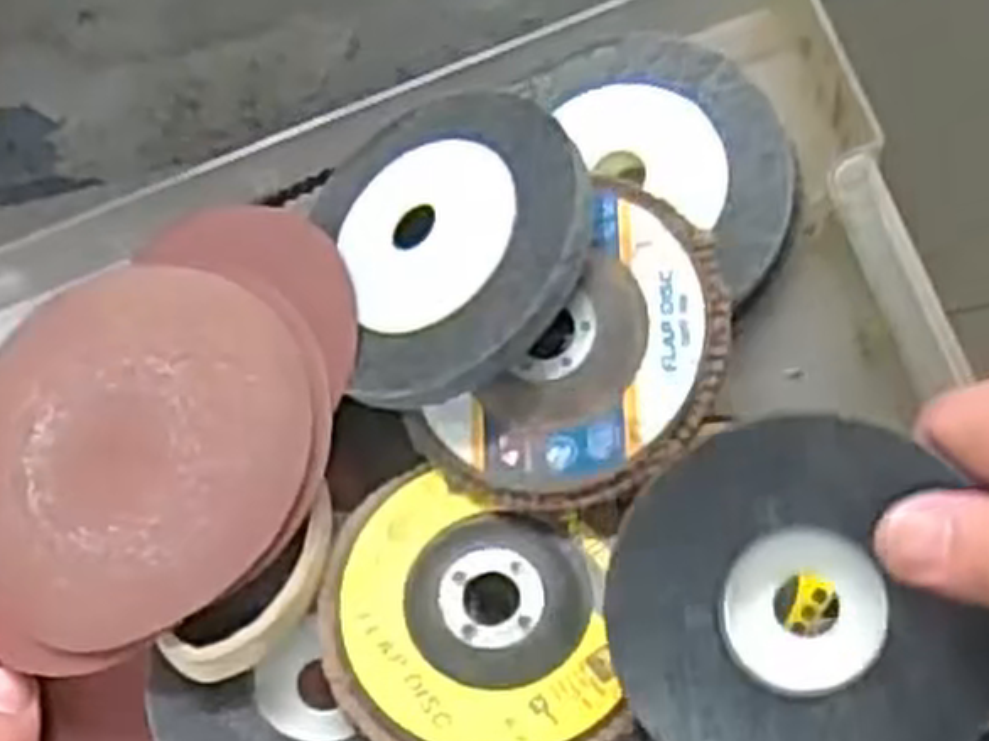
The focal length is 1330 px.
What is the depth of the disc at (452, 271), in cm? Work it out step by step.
Endpoints: (444, 95), (444, 402)
Actual size ≈ 8.8 cm
Apparent size = 402 - 95 = 307 px
Depth = focal length * actual size / apparent size = 1330 * 8.8 / 307 = 38.1 cm
